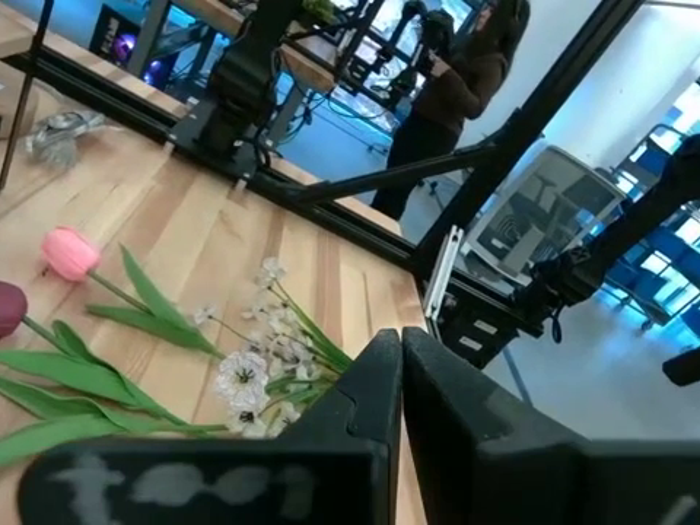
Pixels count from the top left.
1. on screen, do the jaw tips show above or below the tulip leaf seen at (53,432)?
Above
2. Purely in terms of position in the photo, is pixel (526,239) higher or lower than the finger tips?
Higher
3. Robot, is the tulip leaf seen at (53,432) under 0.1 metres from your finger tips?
No
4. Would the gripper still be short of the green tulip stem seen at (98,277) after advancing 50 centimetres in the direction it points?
No
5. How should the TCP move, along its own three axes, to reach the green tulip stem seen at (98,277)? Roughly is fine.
Left: 24 centimetres; down: 9 centimetres; forward: 27 centimetres
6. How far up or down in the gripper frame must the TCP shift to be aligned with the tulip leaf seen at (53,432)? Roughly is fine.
Down: 13 centimetres
